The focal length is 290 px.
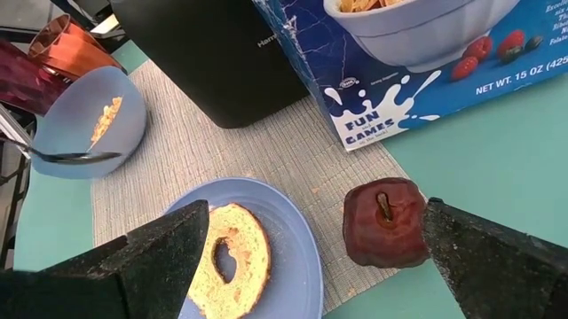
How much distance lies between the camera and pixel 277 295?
23.6 cm

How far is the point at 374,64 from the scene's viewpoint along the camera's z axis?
0.648 ft

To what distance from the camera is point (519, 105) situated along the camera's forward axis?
23.3 cm

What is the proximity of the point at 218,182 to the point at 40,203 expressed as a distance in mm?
369

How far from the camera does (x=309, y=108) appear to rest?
31.7 centimetres

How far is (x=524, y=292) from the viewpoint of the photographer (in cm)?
6.4

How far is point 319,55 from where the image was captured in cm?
19.1

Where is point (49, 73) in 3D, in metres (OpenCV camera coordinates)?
(-0.381, -0.141, 0.457)

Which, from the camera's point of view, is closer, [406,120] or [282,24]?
[282,24]

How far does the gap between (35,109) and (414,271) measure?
0.59 m

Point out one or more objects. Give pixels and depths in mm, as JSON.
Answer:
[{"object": "plate", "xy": [297, 265], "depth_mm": 238}, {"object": "dark red fruit", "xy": [384, 224], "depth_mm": 172}]

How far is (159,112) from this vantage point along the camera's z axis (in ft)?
1.41

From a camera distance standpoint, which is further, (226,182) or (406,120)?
(226,182)

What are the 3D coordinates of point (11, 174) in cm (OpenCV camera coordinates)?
(-239.2, 11.3, 248.6)

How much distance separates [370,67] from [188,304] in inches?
10.27

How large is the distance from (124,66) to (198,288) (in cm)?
46.1

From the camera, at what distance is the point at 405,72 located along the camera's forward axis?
0.670 feet
